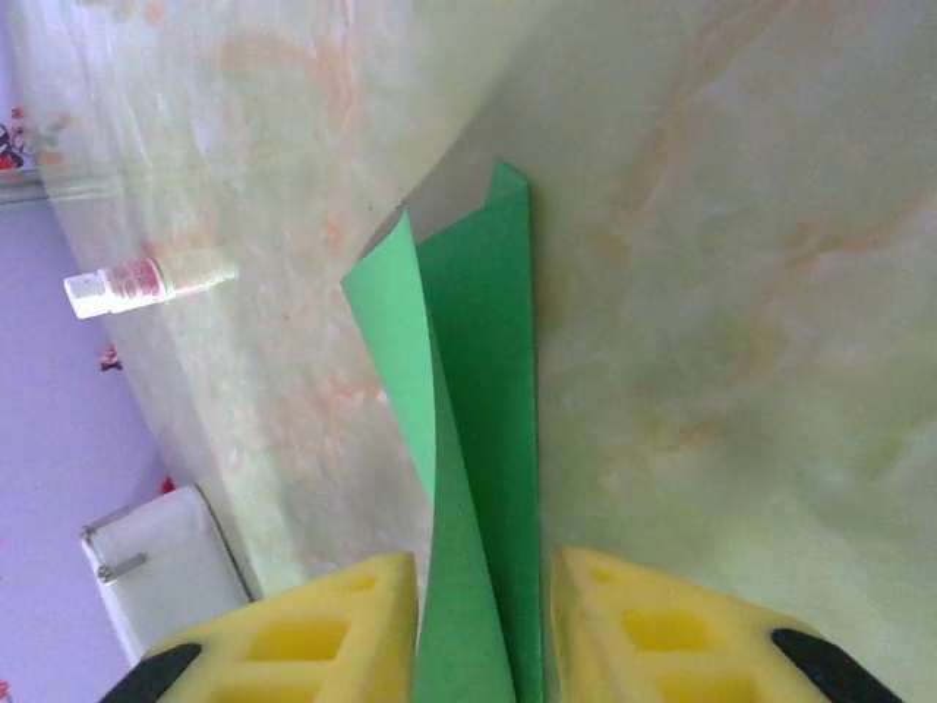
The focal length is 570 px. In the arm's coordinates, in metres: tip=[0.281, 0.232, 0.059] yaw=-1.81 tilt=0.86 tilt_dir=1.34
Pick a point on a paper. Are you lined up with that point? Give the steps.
Paper: at (444, 314)
Going straight down, the gripper lands at: (652, 458)
Error right in the image ≈ -0.061 m
Error up in the image ≈ 0.018 m
Image right, in the arm's axes = (cos(yaw), sin(yaw)) = (cos(-1.81), sin(-1.81)) = (-0.237, -0.972)
Image up, in the arm's axes = (-sin(yaw), cos(yaw)) = (0.972, -0.237)
Move = error right · image right + error up · image up = -0.061 · (-0.237, -0.972) + 0.018 · (0.972, -0.237) = (0.032, 0.055) m
Target = tip + move = (0.281, 0.232) + (0.032, 0.055) = (0.313, 0.287) m
Distance to move = √(0.032² + 0.055²) = 0.064 m
Lined up (within 0.02 m)? 0.064 ≥ 0.02, so no
